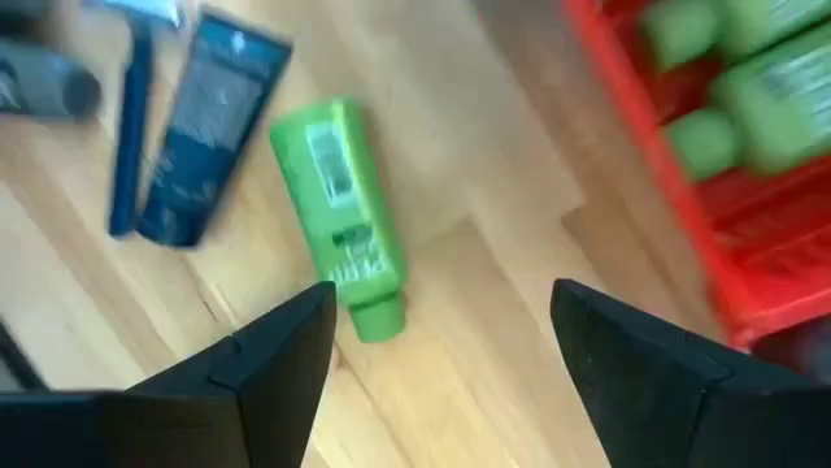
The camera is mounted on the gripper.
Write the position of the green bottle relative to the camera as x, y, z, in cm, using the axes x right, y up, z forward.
[-2.8, 0.8, 16.5]
